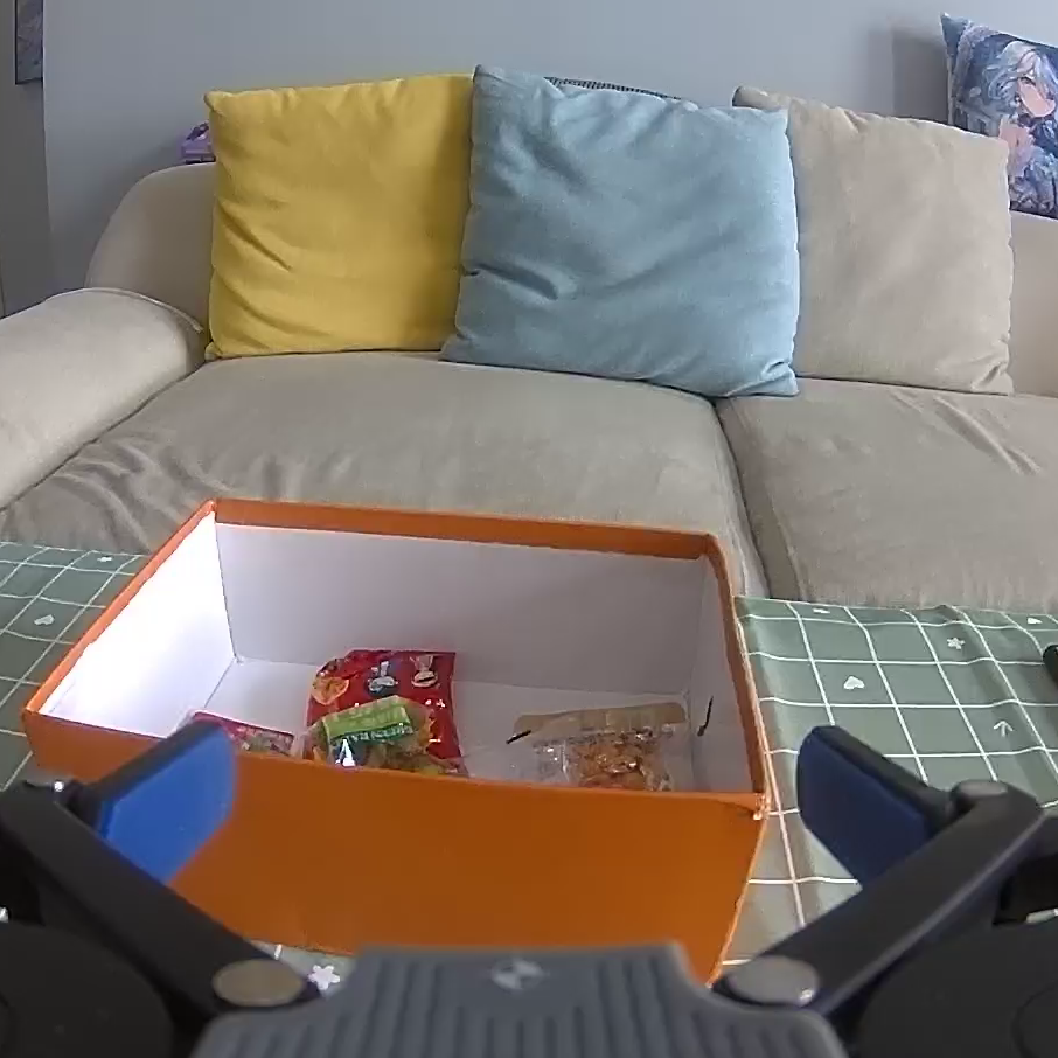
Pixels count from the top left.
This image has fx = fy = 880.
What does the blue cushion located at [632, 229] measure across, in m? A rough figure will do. Around 0.43 metres
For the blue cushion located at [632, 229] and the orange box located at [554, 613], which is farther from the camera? The blue cushion
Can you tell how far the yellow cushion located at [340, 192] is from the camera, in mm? Around 1123 millimetres
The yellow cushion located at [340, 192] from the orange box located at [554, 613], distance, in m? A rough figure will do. Around 0.84 metres
